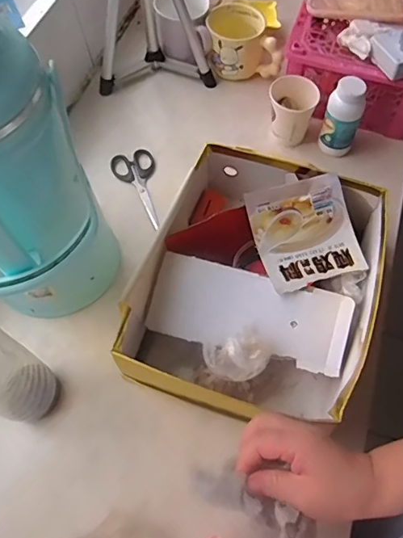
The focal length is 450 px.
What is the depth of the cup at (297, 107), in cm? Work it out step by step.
Opposite edges: (294, 74), (294, 147)
True span ~ 11.0 cm
Span in the image = 147 - 74 = 73 px
Depth = focal length * true span / span in the image = 450 * 11.0 / 73 = 67.8 cm
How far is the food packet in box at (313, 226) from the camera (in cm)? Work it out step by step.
Opposite edges: (288, 183), (316, 282)
True span ~ 12.4 cm
Span in the image = sqrt((316 - 288)**2 + (282 - 183)**2) = 103 px
Depth = focal length * true span / span in the image = 450 * 12.4 / 103 = 54.2 cm
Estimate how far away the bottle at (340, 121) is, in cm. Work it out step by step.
Opposite edges: (355, 76), (329, 155)
True span ~ 12.1 cm
Span in the image = sqrt((355 - 329)**2 + (155 - 76)**2) = 83 px
Depth = focal length * true span / span in the image = 450 * 12.1 / 83 = 65.6 cm
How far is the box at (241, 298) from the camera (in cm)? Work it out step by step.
Opposite edges: (297, 163), (218, 412)
True span ~ 32.0 cm
Span in the image = sqrt((297 - 218)**2 + (412 - 163)**2) = 261 px
Depth = focal length * true span / span in the image = 450 * 32.0 / 261 = 55.2 cm
